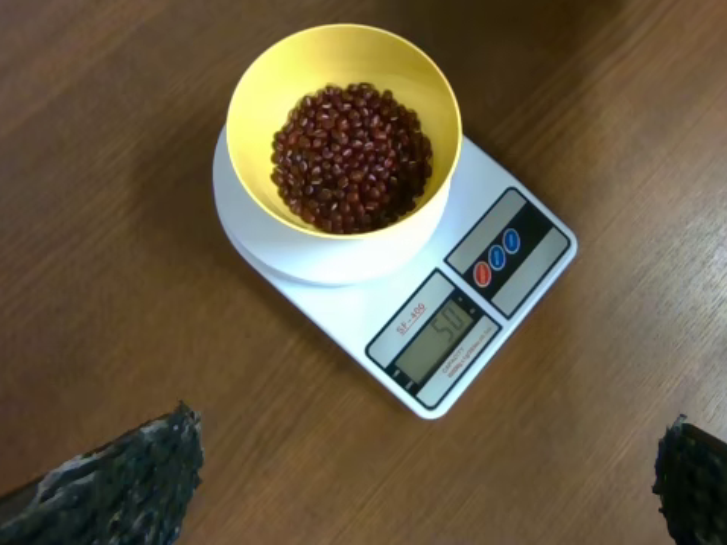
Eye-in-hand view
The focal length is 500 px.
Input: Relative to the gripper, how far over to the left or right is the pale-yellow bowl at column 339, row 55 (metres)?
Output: 0.055 metres to the left
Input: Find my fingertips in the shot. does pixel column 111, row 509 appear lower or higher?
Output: lower
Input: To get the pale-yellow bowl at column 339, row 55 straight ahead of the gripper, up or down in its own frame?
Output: up
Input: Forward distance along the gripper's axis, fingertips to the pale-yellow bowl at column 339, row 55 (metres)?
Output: approx. 0.235 metres
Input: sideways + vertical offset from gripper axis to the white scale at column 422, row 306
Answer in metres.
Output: 0.009 metres to the left, 0.080 metres down
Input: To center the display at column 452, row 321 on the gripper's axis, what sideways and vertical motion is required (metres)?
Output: 0.010 metres to the right, 0.090 metres down
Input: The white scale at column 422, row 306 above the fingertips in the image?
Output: yes
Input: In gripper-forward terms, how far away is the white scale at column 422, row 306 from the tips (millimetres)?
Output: approx. 192 millimetres
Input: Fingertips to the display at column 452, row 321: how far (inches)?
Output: approx. 8.3 inches
